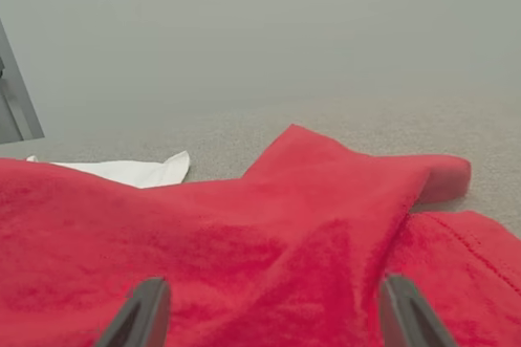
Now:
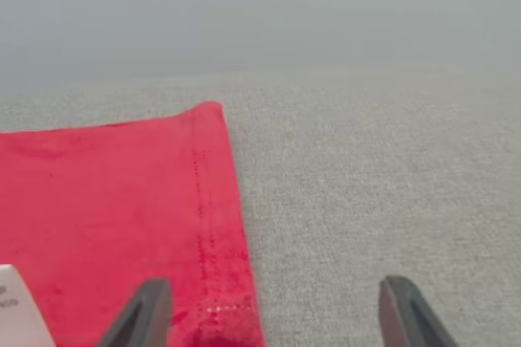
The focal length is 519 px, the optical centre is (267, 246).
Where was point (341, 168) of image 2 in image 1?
[336, 141]
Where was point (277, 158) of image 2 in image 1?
hidden
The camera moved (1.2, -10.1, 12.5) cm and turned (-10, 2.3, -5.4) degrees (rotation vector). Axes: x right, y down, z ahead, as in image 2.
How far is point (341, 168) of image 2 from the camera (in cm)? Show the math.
Match in image 1: (336, 141)
Lens distortion: small
Corrected for the turn = (336, 141) rotated by (10, -2.3, 5.4) degrees = (332, 50)
Parallax in y = 50 − 168 = -118 px
Pixels from centre = 50 − 246 = -196 px
Depth = (focal length × move down − pixels from centre × move ahead) ÷ parallax = (519 × (-10.1) − (-196) × 12.5) ÷ (-118) = (-5241.9 − (-2450)) ÷ (-118) = -2791.9 ÷ (-118) = 23.7 cm
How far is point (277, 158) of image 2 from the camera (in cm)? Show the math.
Match in image 1: hidden, so can't triangulate
Estimated depth ≈ 24.1 cm
